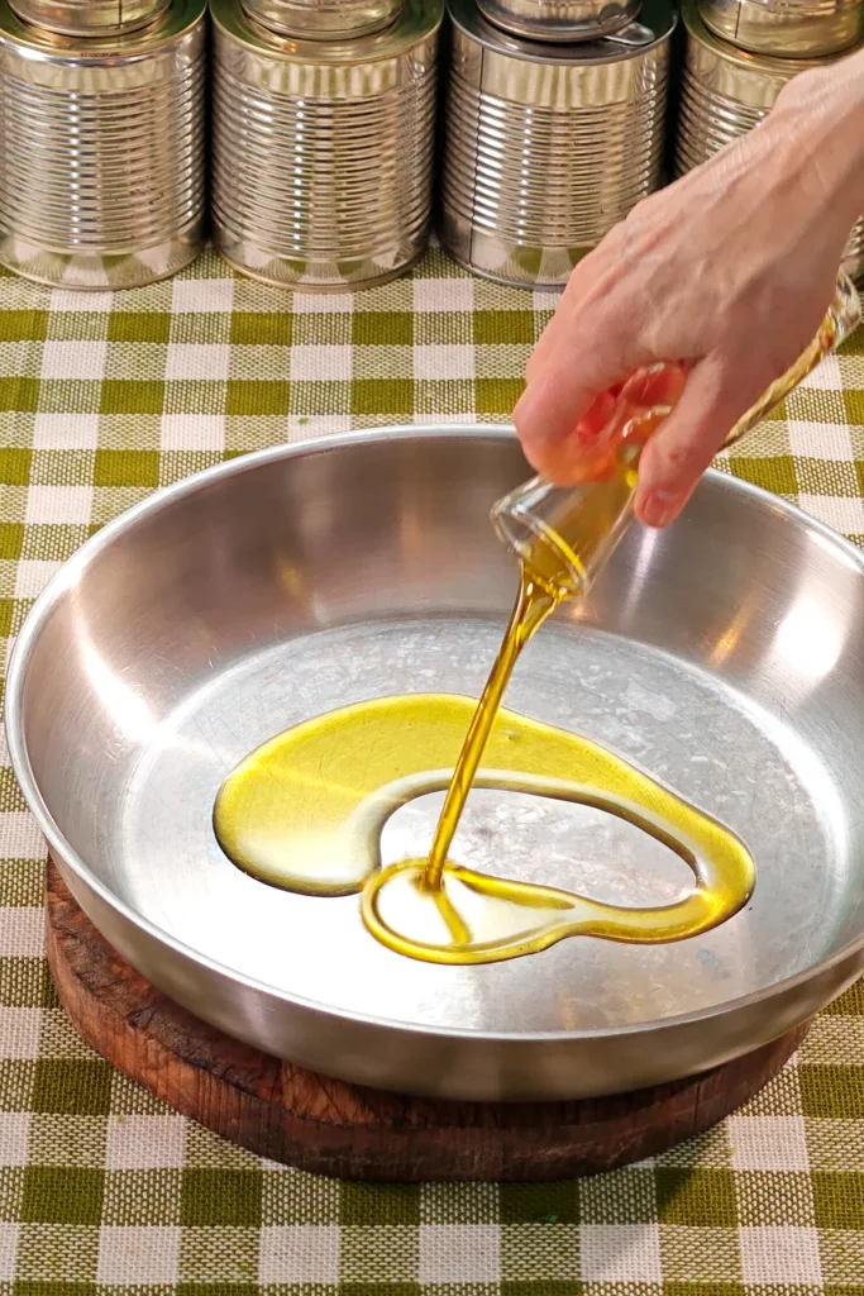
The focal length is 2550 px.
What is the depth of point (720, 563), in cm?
96.0
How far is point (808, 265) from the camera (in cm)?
72.6
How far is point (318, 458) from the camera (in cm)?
95.0
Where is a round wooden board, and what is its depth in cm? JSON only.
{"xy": [357, 1111], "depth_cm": 79.2}
